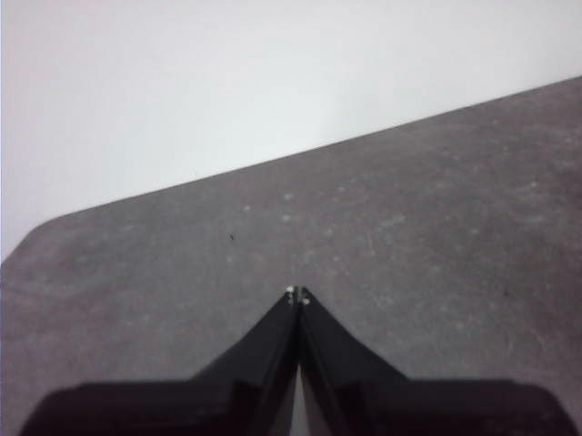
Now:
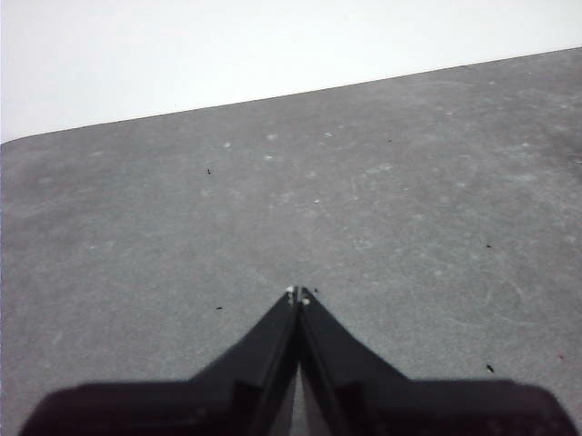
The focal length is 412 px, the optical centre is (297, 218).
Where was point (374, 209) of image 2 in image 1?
[391, 263]
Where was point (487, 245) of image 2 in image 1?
[505, 293]
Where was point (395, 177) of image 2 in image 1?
[409, 228]
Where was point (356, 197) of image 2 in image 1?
[373, 252]
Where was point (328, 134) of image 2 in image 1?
[342, 189]
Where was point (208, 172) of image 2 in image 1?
[231, 237]
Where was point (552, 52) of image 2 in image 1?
[552, 84]
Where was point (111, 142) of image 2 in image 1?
[139, 214]
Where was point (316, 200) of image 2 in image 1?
[335, 258]
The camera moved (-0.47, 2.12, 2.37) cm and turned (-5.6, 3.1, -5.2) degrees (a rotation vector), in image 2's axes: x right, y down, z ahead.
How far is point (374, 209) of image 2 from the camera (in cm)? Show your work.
Same point in image 1: (391, 263)
Lens distortion: small
Corrected for the turn = (391, 263) rotated by (5.6, -3.1, 5.2) degrees = (365, 230)
Disparity in y = 230 − 209 = 21 px
Pixels from centre = 230 − 218 = 12 px
Depth = (focal length × move down − pixels from centre × move ahead) ÷ disparity = (412 × 2.12 − 12 × 2.37) ÷ 21 = (873.44 − 28.44) ÷ 21 = 845 ÷ 21 = 40.2 cm
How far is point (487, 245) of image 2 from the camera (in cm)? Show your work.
Same point in image 1: (505, 293)
Lens distortion: small
Corrected for the turn = (505, 293) rotated by (5.6, -3.1, 5.2) degrees = (469, 267)
Disparity in y = 267 − 245 = 22 px
Pixels from centre = 267 − 218 = 49 px
Depth = (focal length × move down − pixels from centre × move ahead) ÷ disparity = (412 × 2.12 − 49 × 2.37) ÷ 22 = (873.44 − 116.13) ÷ 22 = 757.31 ÷ 22 = 34.4 cm
